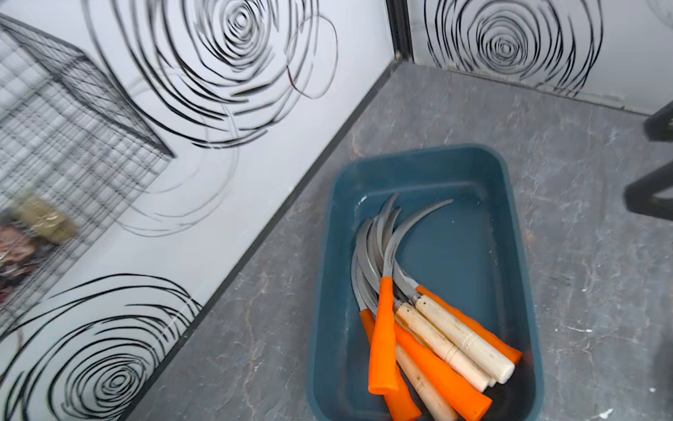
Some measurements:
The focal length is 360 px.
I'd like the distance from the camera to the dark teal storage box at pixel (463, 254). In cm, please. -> around 47.8 centimeters
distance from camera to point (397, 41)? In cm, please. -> around 75.6 centimeters
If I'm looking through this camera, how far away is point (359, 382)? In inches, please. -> around 17.0 inches
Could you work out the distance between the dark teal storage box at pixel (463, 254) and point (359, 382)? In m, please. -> around 0.211 meters
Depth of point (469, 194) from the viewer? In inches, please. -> around 20.5 inches
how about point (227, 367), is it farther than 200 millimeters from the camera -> yes
